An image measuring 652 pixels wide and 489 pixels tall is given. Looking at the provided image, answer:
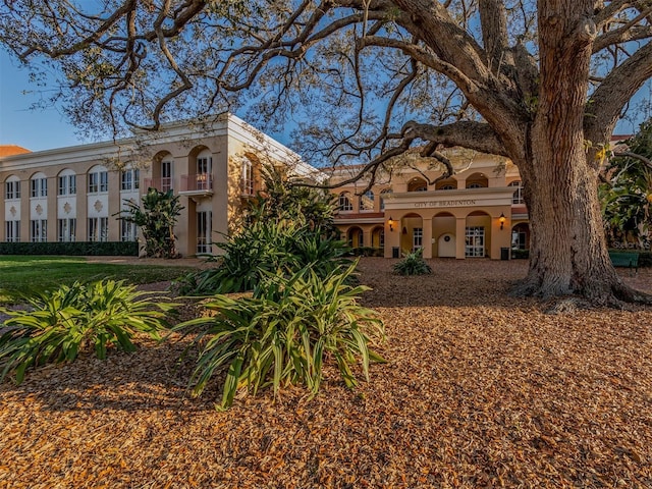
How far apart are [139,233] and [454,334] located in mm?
22102

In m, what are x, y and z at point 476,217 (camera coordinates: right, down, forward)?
(10.28, -1.85, 22.94)

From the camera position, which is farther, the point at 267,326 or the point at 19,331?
the point at 19,331

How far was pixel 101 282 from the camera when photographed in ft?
13.6

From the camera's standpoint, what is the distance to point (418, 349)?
11.5 ft

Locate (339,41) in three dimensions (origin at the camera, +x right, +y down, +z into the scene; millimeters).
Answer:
(389, -5754, 9492)

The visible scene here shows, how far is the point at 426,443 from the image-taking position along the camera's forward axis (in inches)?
82.3

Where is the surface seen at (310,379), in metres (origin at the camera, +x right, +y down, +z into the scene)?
(-0.13, 1.10, 2.74)

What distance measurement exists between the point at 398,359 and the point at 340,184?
5.92 metres

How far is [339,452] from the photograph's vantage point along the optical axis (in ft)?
6.73

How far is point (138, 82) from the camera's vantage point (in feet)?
26.4

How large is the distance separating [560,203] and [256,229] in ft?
19.2

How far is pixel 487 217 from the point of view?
22484mm

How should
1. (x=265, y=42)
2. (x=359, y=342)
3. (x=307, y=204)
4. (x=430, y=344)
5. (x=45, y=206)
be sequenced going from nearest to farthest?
(x=359, y=342) → (x=430, y=344) → (x=265, y=42) → (x=307, y=204) → (x=45, y=206)

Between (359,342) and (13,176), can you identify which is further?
(13,176)

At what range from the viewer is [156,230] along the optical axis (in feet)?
61.2

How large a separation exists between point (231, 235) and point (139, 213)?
1328 cm

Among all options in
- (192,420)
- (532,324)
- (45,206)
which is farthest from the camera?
(45,206)

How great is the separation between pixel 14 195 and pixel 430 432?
3618 centimetres

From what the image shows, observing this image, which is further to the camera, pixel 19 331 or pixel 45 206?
pixel 45 206

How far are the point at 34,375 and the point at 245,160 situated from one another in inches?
738

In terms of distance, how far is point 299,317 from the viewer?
310cm

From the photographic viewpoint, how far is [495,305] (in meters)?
5.58
